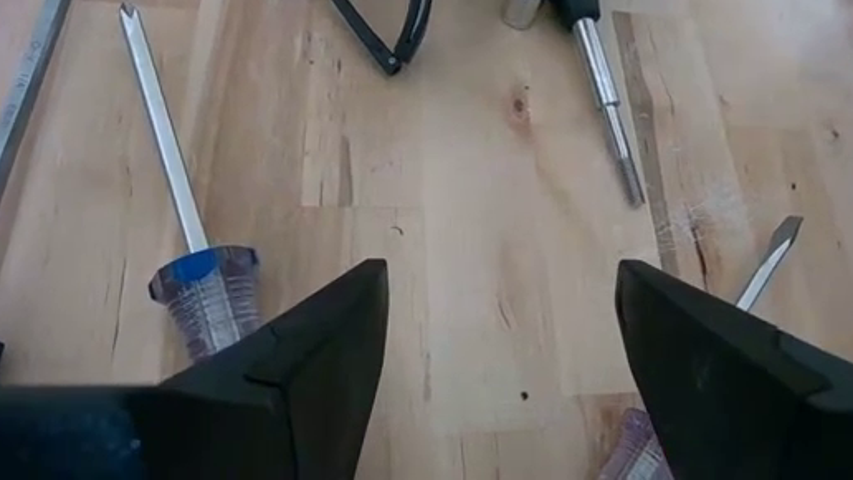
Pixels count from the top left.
the long steel shaft seen at column 5, row 168 depth from viewpoint: 17 centimeters.
the silver shaft seen at column 609, row 93 target offset from the jaw tips: Right 5 centimeters; up 1 centimeter; forward 13 centimeters.
offset from gripper axis to the long steel shaft seen at column 5, row 168: Left 15 centimeters; up 0 centimeters.
